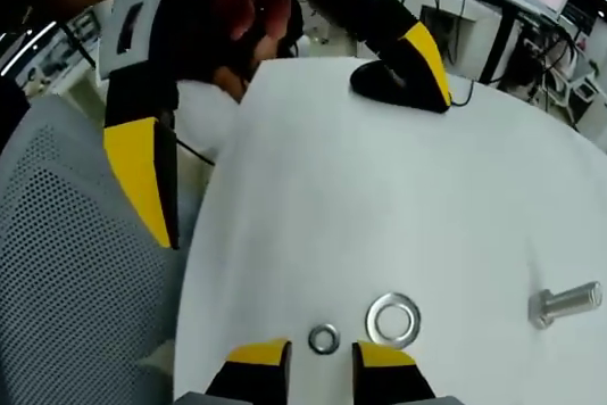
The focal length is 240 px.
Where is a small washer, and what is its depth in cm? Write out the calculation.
Location: (325, 339)
Endpoints: (308, 339), (339, 339)
Apparent span = 339 - 308 = 31 px
True span ~ 1.9 cm
Distance from the camera = focal length * true span / apparent span = 240 * 1.9 / 31 = 14.7 cm
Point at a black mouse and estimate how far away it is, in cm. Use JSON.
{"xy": [393, 80], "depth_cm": 19.4}
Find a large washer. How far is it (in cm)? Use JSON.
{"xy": [393, 317], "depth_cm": 13.9}
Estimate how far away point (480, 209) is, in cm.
16.3
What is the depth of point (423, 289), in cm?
14.4
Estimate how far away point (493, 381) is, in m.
0.112
